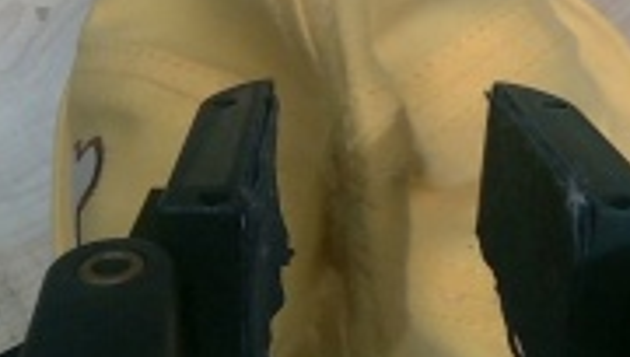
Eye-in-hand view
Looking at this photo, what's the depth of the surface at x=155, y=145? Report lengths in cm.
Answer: 14 cm.
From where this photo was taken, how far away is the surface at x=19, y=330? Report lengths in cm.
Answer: 25 cm.
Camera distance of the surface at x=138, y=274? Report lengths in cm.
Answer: 7 cm.
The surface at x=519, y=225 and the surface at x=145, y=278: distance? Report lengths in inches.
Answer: 2 in.
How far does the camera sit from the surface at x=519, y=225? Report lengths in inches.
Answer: 4 in.
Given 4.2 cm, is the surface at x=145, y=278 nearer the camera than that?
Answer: No.
